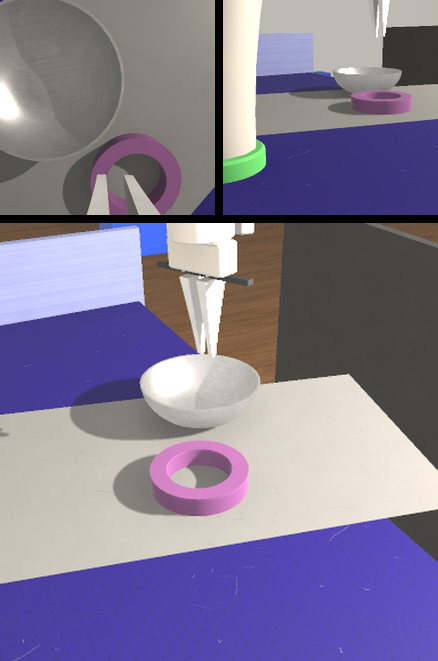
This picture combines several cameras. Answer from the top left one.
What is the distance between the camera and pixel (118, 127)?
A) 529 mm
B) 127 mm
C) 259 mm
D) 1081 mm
C
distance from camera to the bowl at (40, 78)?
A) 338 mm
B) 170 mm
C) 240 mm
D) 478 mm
C
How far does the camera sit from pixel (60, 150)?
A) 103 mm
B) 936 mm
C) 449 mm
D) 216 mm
D
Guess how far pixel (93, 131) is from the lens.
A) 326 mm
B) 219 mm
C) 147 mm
B
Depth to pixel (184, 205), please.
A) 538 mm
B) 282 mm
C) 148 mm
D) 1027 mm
B
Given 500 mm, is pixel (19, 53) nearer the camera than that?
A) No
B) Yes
B
